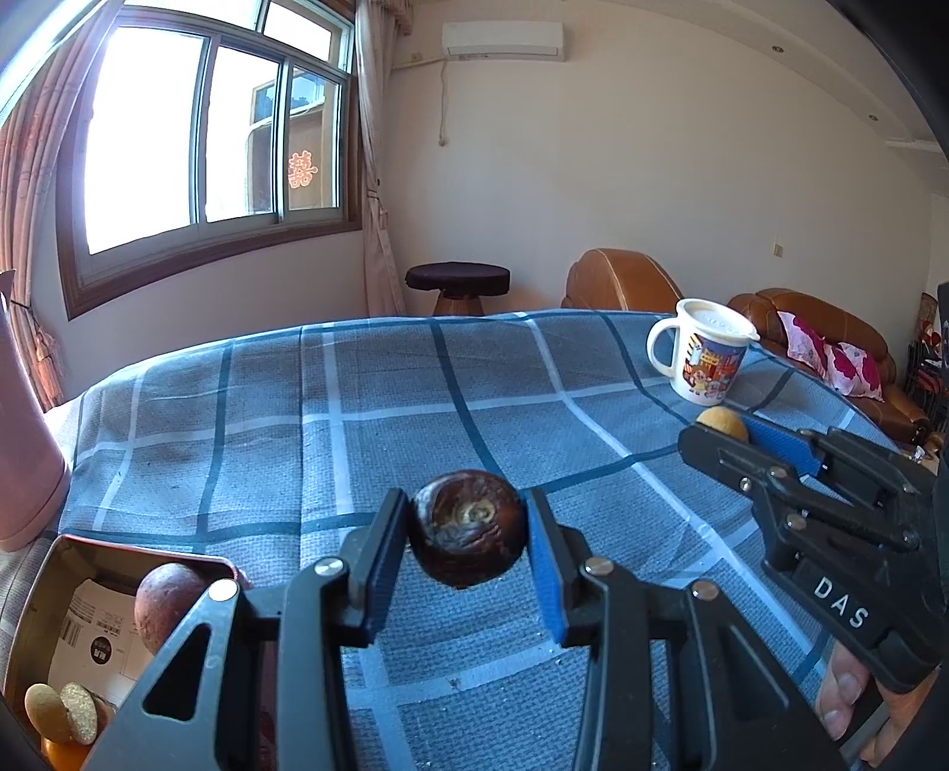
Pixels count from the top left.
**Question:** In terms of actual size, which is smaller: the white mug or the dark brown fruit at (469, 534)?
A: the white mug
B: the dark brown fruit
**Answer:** B

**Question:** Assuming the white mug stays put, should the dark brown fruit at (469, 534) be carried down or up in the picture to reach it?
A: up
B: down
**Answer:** A

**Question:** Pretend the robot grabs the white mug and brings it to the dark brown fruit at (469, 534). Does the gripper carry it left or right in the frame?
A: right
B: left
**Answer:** B

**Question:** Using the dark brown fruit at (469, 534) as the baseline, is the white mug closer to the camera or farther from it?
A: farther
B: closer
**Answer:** A

